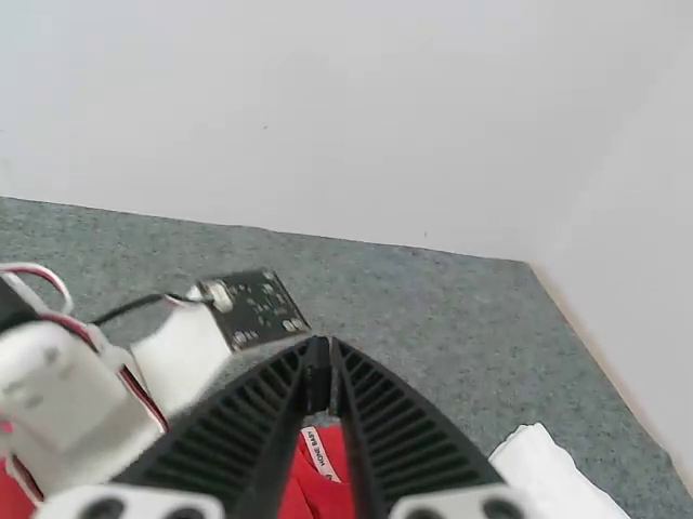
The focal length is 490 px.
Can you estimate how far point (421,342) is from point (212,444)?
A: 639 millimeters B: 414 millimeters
B
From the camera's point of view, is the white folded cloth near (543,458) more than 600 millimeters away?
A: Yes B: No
B
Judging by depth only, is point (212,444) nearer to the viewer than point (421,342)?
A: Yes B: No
A
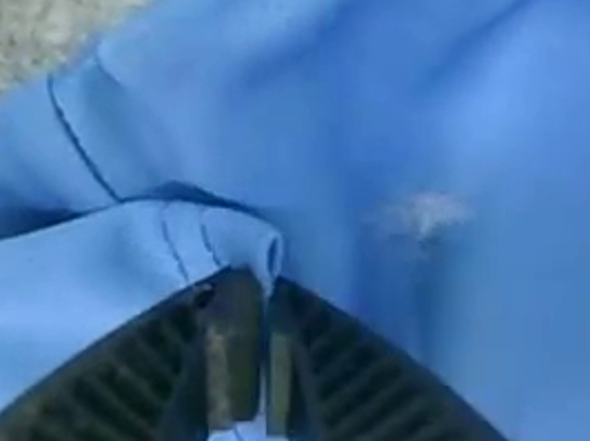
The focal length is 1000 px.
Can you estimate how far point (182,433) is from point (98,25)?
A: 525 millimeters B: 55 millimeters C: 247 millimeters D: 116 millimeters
B
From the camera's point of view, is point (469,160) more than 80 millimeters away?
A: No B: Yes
B
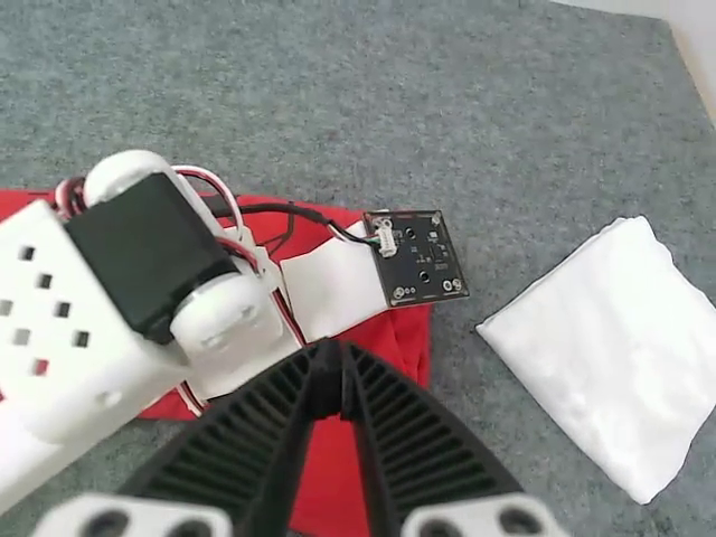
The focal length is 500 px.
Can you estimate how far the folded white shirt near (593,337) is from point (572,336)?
15 millimeters
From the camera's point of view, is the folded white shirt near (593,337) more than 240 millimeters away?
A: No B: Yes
B
